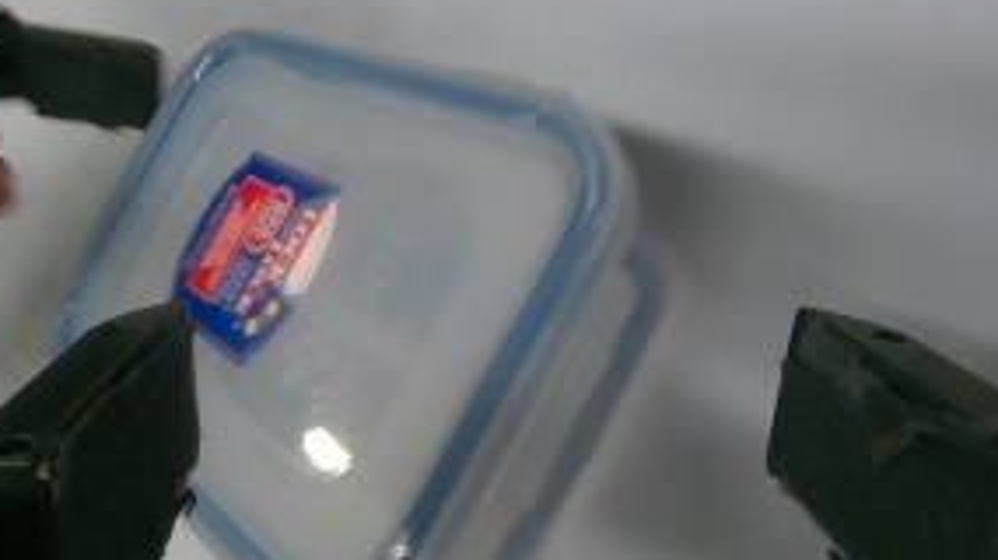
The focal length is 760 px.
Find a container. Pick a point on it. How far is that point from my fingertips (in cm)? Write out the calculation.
Where the fingertips would meet: at (468, 373), depth: about 11.2 cm
Container: at (376, 204), depth: about 13.1 cm
Forward = object depth - fingertip depth = 13.1 - 11.2 = 1.9 cm
Right of the fingertips: about -1.4 cm
Down from the fingertips: about -2.7 cm
Straight-line distance = sqrt(forward^2 + right^2 + down^2) = sqrt(1.9^2 + (-1.4)^2 + (-2.7)^2) = 3.6 cm
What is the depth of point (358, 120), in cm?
14.0
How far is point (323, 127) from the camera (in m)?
0.145
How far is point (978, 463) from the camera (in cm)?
6.4
